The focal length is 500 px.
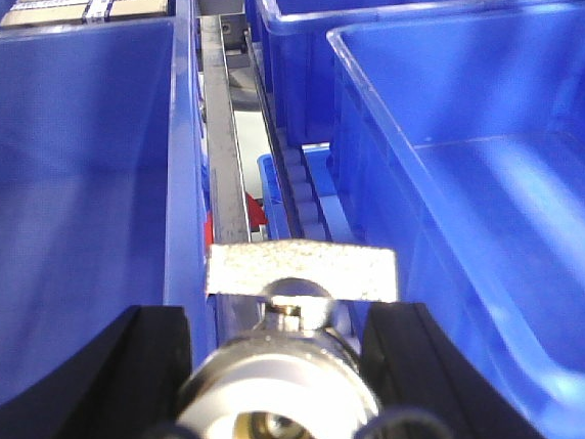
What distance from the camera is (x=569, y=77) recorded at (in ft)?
1.936

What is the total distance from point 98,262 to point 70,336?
0.261 ft

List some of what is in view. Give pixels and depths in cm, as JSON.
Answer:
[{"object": "valve", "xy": [279, 379], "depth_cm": 9.3}, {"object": "taped cardboard box", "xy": [86, 2], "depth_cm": 75.8}, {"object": "flat grey lever", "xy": [300, 270], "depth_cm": 12.1}]

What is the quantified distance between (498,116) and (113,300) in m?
0.473

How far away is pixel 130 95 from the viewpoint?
51.1 centimetres

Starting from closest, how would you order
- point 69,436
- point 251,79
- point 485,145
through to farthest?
point 69,436, point 485,145, point 251,79

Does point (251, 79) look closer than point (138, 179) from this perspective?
No

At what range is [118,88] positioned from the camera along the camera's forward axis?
1.652 feet

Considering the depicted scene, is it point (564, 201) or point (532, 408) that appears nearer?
point (532, 408)

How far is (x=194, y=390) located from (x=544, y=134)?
0.637 meters

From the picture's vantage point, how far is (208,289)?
12.5cm

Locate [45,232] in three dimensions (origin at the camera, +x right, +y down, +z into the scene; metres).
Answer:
(-0.247, 0.013, 0.499)

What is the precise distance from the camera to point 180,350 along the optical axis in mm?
100

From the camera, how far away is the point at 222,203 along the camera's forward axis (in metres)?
0.515

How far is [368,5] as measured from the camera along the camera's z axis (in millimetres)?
909

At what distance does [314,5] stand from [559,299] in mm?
644

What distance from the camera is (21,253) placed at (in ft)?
1.581

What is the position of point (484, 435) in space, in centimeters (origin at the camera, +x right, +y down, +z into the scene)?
(2.6, 2.9, 7.2)
